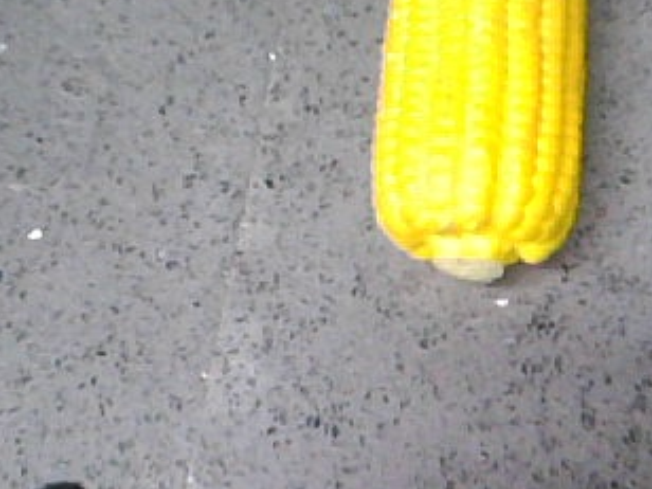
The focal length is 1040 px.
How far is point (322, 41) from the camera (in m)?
0.30
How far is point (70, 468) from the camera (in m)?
0.27
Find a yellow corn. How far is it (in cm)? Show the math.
Position in the image: (481, 77)
Endpoints: (388, 25), (585, 34)
Apparent span = sqrt((585 - 388)^2 + (34 - 25)^2) = 197 px
Actual span ≈ 4.9 cm
Depth = focal length * actual span / apparent span = 1040 * 4.9 / 197 = 25.9 cm
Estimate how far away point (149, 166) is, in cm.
28.9
